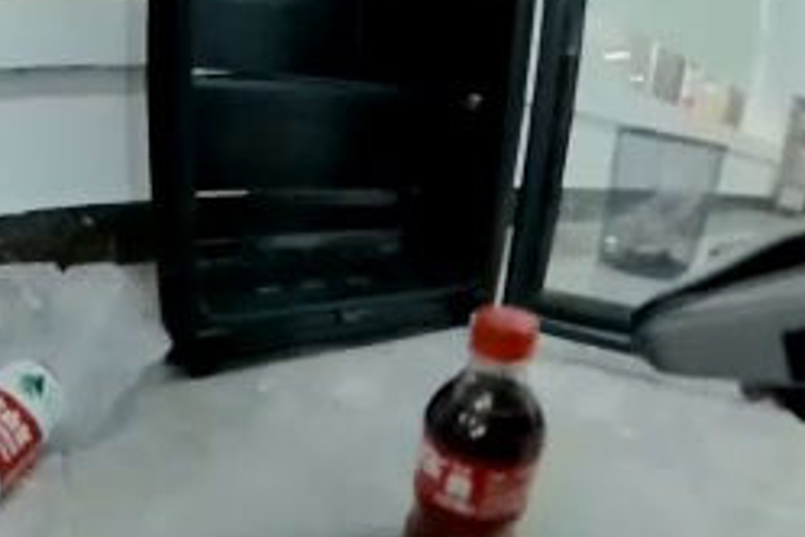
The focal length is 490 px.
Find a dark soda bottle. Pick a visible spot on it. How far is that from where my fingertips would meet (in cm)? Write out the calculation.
Where the fingertips would meet: pixel (394, 532), depth ~ 11.0 cm
Dark soda bottle: pixel (486, 425), depth ~ 20.4 cm
Ahead = object depth - fingertip depth = 20.4 - 11.0 = 9.4 cm
Right of the fingertips ~ 4.6 cm
Down from the fingertips ~ -0.3 cm
Distance = sqrt(ahead**2 + right**2 + down**2) = sqrt(9.4**2 + 4.6**2 + (-0.3)**2) = 10.5 cm
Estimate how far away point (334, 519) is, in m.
0.295
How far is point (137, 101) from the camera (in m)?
0.622
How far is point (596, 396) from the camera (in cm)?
44.4
